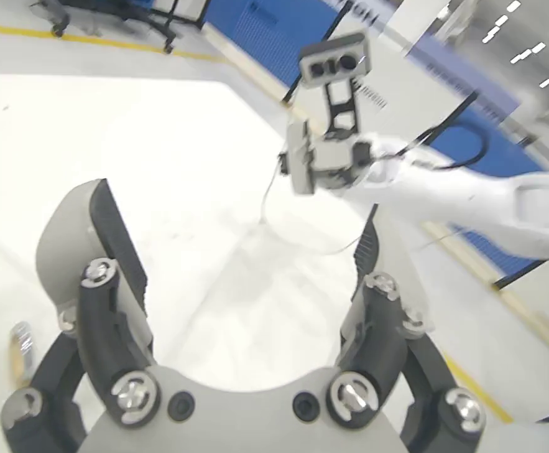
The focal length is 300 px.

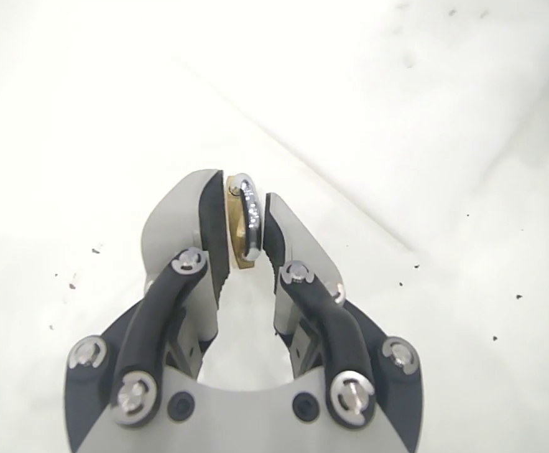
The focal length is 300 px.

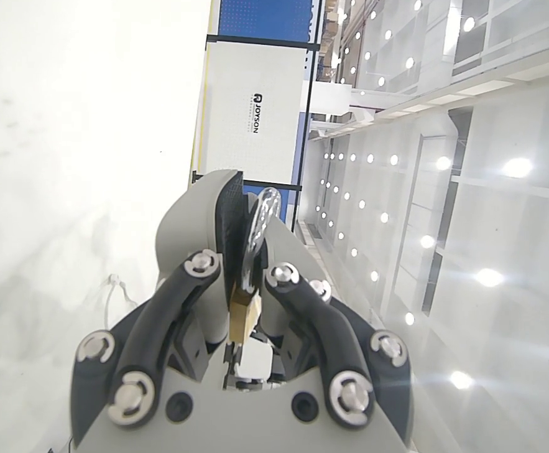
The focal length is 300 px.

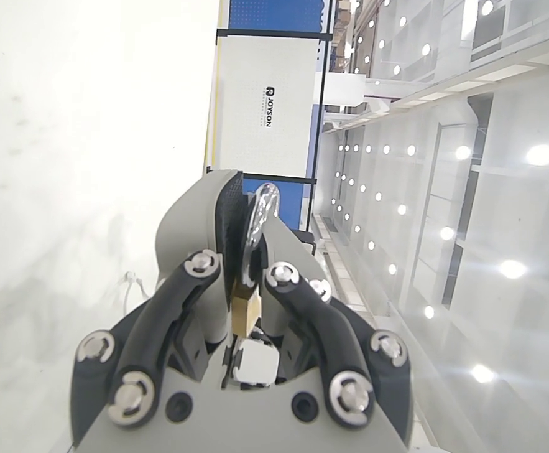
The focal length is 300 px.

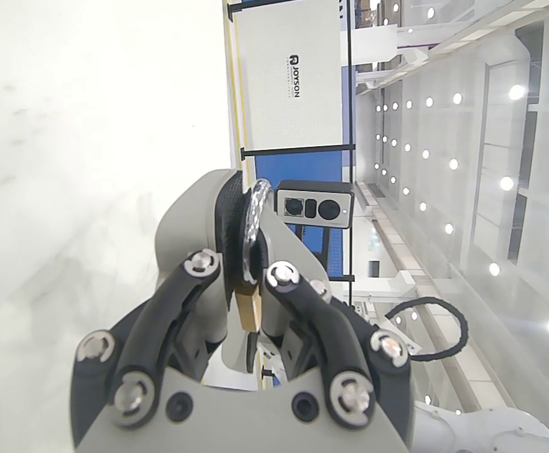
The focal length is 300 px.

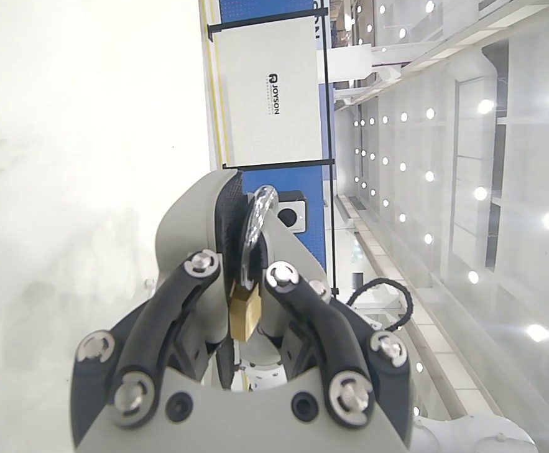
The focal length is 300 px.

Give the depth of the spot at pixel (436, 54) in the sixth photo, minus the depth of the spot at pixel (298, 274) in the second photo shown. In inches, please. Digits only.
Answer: 243.0
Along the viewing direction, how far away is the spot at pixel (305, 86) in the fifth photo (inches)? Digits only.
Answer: 111.1
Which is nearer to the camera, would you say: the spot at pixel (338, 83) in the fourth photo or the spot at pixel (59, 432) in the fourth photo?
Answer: spot at pixel (59, 432) in the fourth photo
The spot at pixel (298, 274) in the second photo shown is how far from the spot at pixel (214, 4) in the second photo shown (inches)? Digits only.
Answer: 7.4
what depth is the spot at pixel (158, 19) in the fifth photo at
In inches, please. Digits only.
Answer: 11.6
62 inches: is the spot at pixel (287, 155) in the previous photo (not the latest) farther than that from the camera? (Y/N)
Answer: Y
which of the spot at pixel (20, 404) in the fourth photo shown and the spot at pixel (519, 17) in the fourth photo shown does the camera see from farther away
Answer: spot at pixel (519, 17) in the fourth photo shown
